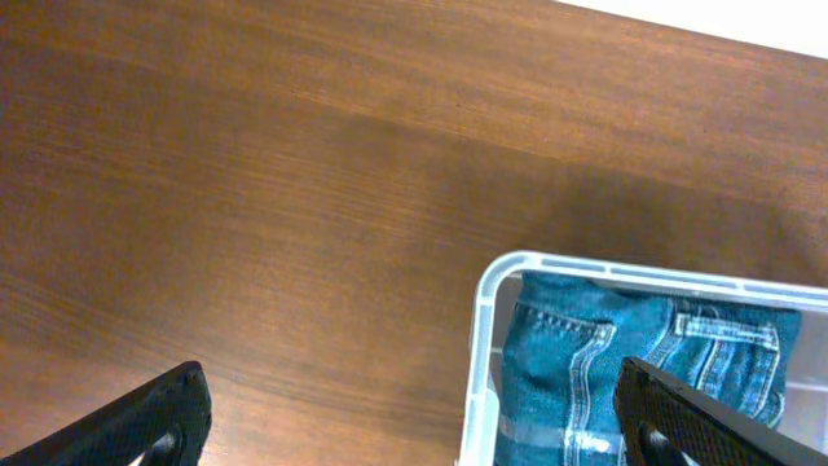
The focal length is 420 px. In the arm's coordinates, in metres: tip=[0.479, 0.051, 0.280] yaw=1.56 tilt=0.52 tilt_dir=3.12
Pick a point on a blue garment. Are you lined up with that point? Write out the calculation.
Blue garment: at (719, 343)
Going straight down, the gripper lands at: (411, 292)
Error right in the image ≈ 0.201 m
Error up in the image ≈ -0.024 m
Image right, in the arm's axes = (cos(yaw), sin(yaw)) = (cos(1.56), sin(1.56)) = (0.011, 1.000)
Image up, in the arm's axes = (-sin(yaw), cos(yaw)) = (-1.000, 0.011)
Move = error right * image right + error up * image up = 0.201 * (0.011, 1.000) + (-0.024) * (-1.000, 0.011) = (0.026, 0.201) m
Goal = tip + move = (0.479, 0.051) + (0.026, 0.201) = (0.505, 0.252) m
Length of the move = sqrt(0.026^2 + 0.201^2) = 0.203 m
Lined up (within 0.02 m)? 0.203 >= 0.02, so no
